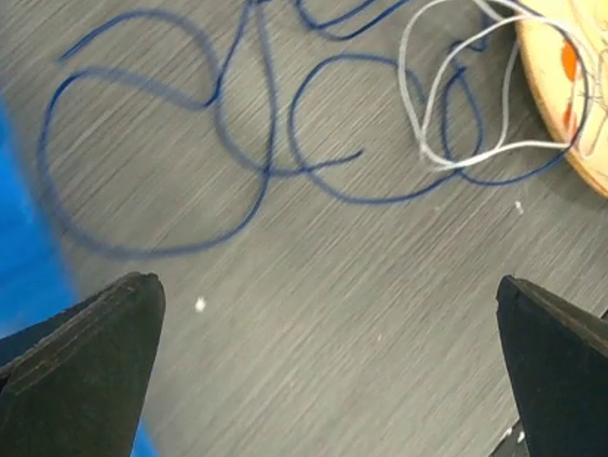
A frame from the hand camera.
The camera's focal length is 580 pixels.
- depth order the spot at pixel (517, 445) vs the spot at pixel (53, 87) - farther: spot at pixel (517, 445)
- depth order the spot at pixel (478, 0) vs the spot at pixel (101, 352) - farther: spot at pixel (478, 0)
- lens-to-spot at pixel (561, 34) distance (centimeters): 31
- the spot at pixel (213, 114) camera range (centimeters): 27
